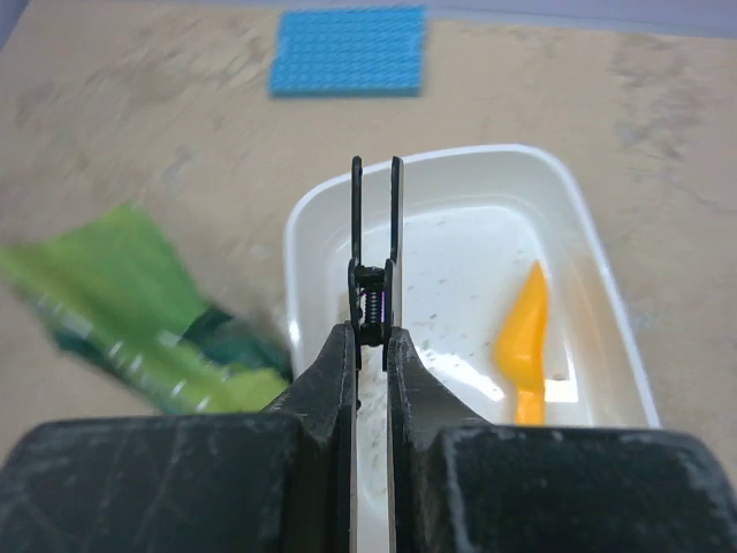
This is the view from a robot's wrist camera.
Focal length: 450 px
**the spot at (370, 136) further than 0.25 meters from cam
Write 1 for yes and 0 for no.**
1

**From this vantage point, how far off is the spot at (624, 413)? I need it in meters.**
0.389 meters.

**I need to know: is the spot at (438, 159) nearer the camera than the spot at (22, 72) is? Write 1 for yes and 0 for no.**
1

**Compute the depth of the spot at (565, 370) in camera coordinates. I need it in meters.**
Looks like 0.434 meters.

